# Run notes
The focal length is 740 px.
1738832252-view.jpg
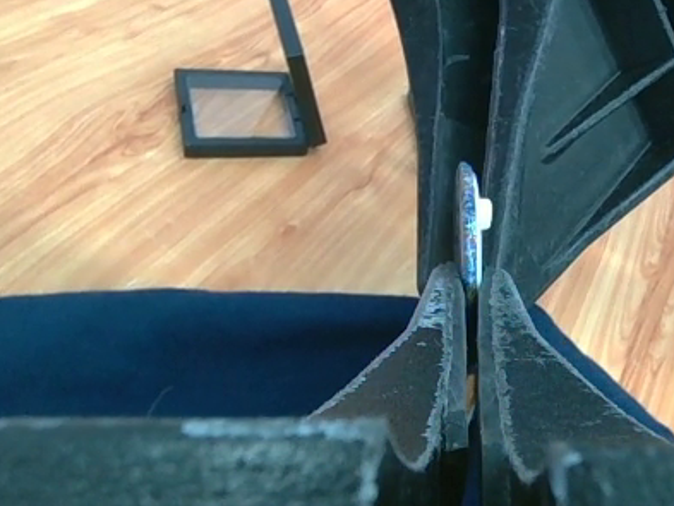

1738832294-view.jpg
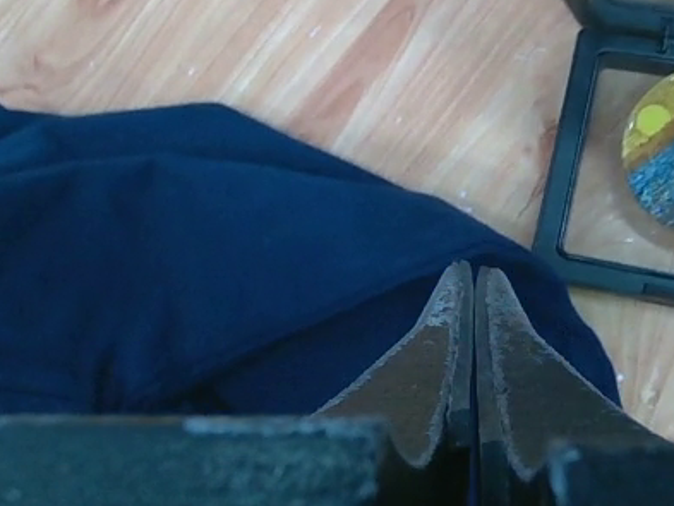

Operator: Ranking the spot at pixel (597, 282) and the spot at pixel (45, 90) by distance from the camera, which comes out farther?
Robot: My answer is the spot at pixel (45, 90).
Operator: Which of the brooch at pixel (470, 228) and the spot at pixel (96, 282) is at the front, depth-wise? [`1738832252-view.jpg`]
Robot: The brooch at pixel (470, 228).
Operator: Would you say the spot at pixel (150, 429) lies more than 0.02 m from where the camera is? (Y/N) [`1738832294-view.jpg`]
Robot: Y
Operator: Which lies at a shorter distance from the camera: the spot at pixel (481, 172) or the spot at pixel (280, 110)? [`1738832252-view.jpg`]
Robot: Closer: the spot at pixel (481, 172)
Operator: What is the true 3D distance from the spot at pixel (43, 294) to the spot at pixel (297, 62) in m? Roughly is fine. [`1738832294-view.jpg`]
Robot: Around 0.10 m, point to point.
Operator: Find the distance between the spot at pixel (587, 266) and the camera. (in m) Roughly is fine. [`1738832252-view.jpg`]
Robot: Depth: 0.42 m.
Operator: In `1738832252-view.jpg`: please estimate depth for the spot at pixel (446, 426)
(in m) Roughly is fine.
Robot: I'd say 0.08 m.
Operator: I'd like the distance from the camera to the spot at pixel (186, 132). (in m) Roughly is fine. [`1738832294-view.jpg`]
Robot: Maybe 0.21 m.
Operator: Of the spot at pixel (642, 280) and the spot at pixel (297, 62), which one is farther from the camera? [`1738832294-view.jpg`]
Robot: The spot at pixel (297, 62) lies farther out.
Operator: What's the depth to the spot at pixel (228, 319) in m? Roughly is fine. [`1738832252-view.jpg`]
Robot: About 0.29 m from the camera.
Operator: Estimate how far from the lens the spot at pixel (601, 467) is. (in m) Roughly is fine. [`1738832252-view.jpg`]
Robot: The spot at pixel (601, 467) sits about 0.03 m away.
